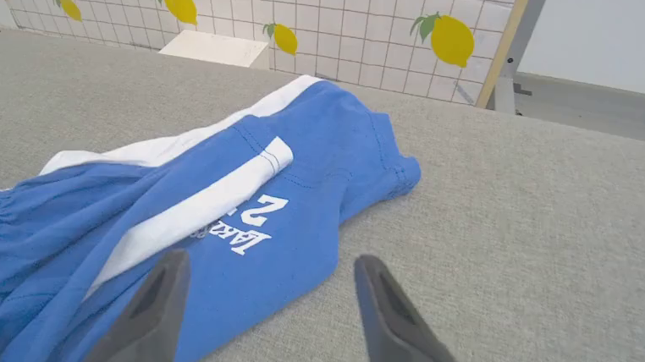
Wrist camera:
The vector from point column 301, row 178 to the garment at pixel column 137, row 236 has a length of 11.5 cm.
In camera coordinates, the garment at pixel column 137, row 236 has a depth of 21.8 cm.
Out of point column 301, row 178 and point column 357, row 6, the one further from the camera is point column 357, row 6.
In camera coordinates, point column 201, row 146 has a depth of 27.4 cm.
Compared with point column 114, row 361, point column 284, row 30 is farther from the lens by 86.0 cm.
